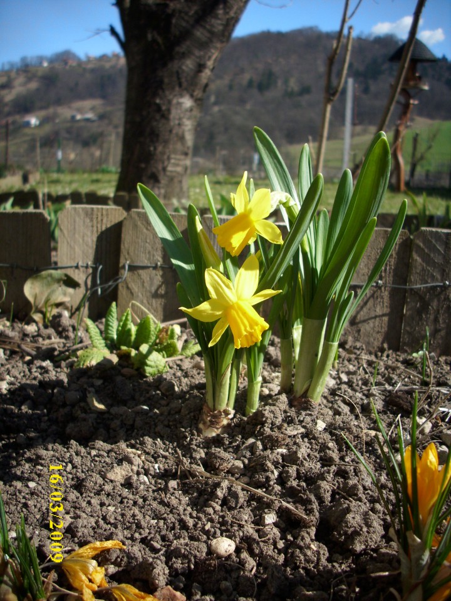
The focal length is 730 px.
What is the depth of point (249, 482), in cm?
54.1
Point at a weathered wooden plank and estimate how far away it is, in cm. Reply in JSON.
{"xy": [383, 298], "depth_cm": 76.6}
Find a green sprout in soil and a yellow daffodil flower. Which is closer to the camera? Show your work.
Green sprout in soil: pixel (134, 342), depth ≈ 70.2 cm
Yellow daffodil flower: pixel (234, 305), depth ≈ 50.9 cm
Depths: 50.9 < 70.2
Closer to the camera: yellow daffodil flower
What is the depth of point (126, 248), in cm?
80.8
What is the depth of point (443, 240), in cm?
74.2
